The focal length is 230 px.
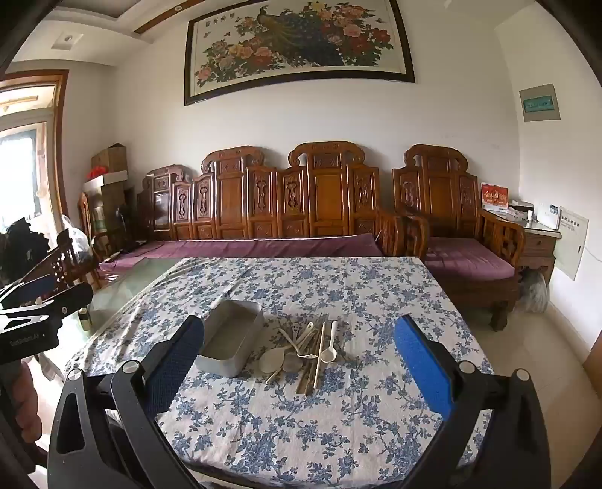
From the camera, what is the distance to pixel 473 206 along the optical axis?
133.1 centimetres

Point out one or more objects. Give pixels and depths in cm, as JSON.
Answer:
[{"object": "floral tablecloth", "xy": [301, 433], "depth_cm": 29.5}, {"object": "small white spoon", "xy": [330, 352], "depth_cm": 47.0}]

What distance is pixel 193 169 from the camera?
1.693 metres

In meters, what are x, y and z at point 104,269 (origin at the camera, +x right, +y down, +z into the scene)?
(-1.517, 0.122, 1.320)

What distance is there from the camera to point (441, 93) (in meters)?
1.169

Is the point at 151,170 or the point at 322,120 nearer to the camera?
the point at 322,120

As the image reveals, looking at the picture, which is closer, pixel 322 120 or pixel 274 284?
pixel 274 284

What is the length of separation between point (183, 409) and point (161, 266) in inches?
32.06

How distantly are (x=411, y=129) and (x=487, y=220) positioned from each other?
32.83 inches

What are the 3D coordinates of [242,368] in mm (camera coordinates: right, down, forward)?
(-120, 239, 435)

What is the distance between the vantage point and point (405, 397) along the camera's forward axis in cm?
33.4

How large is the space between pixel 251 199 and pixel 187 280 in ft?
3.084

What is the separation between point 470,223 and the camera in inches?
53.05

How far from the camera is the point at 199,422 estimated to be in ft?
0.997

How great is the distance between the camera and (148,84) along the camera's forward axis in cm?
142.8

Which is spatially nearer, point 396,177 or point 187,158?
point 396,177

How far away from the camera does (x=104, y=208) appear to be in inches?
58.40

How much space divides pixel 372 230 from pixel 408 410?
1319 millimetres
